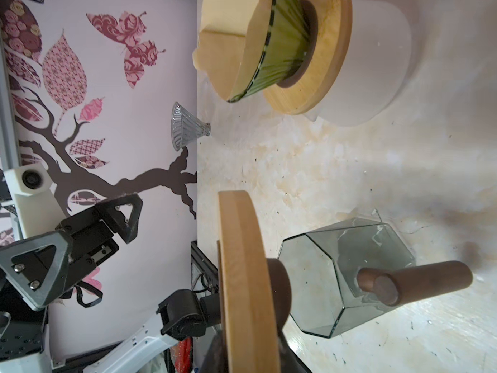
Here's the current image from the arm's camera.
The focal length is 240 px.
1. Suppose someone rolled the wooden disc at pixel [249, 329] directly at the wooden handle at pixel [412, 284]. Would it head toward the left or right of the photo?
Right
2. If a portrait-mode effect kept the foreground crisp and blurred the background, which of the wooden handle or the wooden disc would end up sharper?
The wooden disc
3. If depth keying removed only the more distant of the wooden disc and the wooden handle, would the wooden handle disappear from the picture?
Yes
4. If the arm slides the wooden handle to the left in the image, does that move it toward or away from the wooden disc?
Toward
